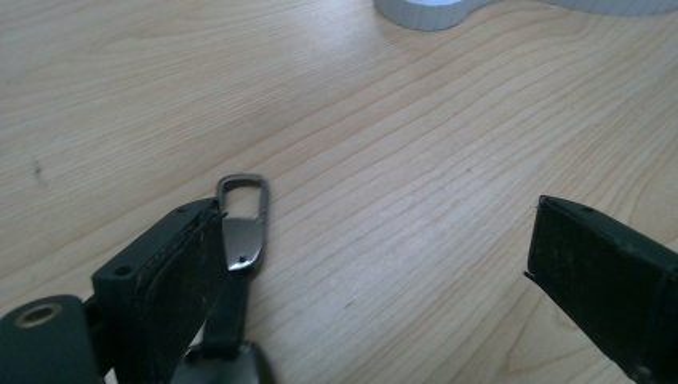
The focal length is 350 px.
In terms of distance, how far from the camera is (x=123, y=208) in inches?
5.63

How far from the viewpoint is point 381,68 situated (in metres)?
0.185

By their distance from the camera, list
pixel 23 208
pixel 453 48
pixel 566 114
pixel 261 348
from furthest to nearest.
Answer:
pixel 453 48, pixel 566 114, pixel 23 208, pixel 261 348

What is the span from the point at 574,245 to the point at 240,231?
0.105 m

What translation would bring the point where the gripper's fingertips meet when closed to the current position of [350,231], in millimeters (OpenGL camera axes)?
(-5, -8, -27)

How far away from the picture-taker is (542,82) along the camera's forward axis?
18.3 cm

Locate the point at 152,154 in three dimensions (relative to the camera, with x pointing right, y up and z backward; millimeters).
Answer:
(-84, 17, -156)

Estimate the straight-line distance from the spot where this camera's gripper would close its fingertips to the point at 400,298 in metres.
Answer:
0.038

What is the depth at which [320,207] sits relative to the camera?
0.478 ft

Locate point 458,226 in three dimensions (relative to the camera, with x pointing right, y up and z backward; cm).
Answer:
(4.9, -1.4, -14.3)

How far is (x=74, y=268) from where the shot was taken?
0.429ft

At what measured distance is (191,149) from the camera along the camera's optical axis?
0.158 metres

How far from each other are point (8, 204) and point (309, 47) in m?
0.155

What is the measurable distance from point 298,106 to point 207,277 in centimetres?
10.9

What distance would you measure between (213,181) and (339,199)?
0.055 m

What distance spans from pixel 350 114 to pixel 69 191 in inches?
5.04

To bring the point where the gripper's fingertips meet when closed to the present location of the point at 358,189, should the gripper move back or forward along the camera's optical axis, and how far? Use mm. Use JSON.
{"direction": "forward", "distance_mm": 37}

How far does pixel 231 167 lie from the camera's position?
154 mm

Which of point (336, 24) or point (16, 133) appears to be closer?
point (16, 133)

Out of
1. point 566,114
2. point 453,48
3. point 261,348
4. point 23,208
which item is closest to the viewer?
point 261,348

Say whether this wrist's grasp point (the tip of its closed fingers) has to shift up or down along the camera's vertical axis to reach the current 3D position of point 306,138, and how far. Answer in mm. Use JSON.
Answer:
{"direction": "up", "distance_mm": 33}

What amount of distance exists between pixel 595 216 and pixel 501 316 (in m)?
0.063

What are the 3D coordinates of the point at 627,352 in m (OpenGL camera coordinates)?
(0.056, -0.031, -0.067)

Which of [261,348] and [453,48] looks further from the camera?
[453,48]

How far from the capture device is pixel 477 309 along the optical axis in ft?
0.417

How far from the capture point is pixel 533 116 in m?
0.172
